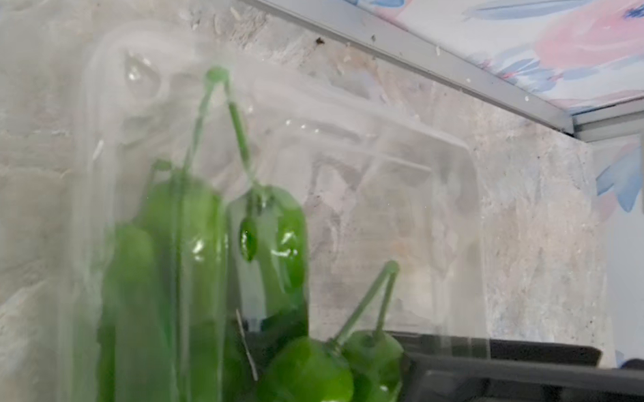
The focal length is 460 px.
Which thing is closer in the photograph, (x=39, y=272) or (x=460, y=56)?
(x=39, y=272)

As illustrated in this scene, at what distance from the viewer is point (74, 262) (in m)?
0.12

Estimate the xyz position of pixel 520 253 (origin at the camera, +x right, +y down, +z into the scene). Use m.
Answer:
(0.141, 0.039, 0.406)

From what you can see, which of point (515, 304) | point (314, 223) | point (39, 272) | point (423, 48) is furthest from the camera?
point (515, 304)

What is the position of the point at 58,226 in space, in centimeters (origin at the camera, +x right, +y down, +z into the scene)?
(-7.5, 0.7, 11.7)

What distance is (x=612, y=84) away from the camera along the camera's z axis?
1.808 feet

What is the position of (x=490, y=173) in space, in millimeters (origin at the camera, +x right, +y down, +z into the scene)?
(111, -17, 376)

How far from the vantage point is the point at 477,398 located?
12.4 centimetres

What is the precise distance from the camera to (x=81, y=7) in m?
0.13

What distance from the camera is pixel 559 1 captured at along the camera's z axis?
0.35 m

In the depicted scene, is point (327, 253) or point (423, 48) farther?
point (423, 48)

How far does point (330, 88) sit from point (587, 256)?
0.41 metres

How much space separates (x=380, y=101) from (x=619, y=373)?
17.1 cm

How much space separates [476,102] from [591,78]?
0.675ft

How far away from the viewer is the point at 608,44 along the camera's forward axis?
0.45m

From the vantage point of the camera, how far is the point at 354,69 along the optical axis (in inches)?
9.91

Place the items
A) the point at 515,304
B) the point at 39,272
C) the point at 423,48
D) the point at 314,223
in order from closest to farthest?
1. the point at 39,272
2. the point at 314,223
3. the point at 423,48
4. the point at 515,304

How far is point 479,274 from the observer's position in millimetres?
343

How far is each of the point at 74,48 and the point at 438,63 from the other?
0.920ft

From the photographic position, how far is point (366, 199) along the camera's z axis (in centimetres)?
24.7

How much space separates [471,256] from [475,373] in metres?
0.22

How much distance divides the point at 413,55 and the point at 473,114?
0.209ft

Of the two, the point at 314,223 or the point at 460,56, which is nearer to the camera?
the point at 314,223
